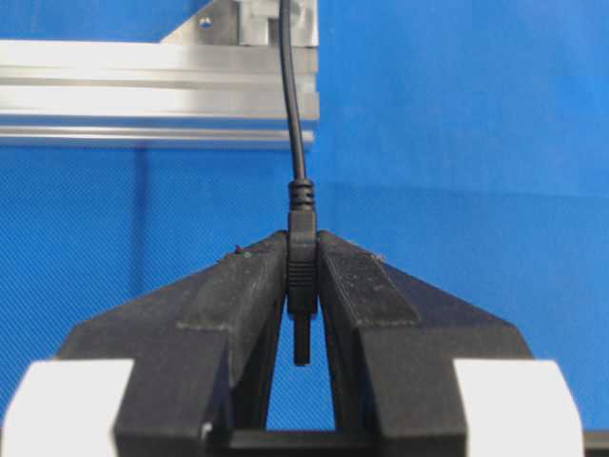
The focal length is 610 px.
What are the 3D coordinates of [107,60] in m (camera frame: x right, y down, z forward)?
(-0.067, -0.059, 0.217)

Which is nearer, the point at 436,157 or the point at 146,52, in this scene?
the point at 146,52

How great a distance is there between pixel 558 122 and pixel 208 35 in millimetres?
148

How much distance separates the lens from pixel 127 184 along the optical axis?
9.01 inches

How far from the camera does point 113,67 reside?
0.217 metres

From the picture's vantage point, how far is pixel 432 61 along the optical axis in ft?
0.846

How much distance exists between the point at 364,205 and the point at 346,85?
0.053m

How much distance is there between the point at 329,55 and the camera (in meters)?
0.254

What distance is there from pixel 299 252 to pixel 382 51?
14.0 cm

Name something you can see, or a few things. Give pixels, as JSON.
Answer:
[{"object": "wire", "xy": [296, 124]}]

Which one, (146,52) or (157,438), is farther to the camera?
(146,52)

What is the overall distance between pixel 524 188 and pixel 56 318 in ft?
0.607

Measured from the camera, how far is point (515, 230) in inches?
9.34

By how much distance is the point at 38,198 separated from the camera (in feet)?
0.736

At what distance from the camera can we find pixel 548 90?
258 mm

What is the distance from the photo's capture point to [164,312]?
0.083m

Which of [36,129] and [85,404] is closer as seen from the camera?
[85,404]

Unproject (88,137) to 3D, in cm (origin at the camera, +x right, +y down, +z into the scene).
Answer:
(-7.6, -3.2, 22.4)
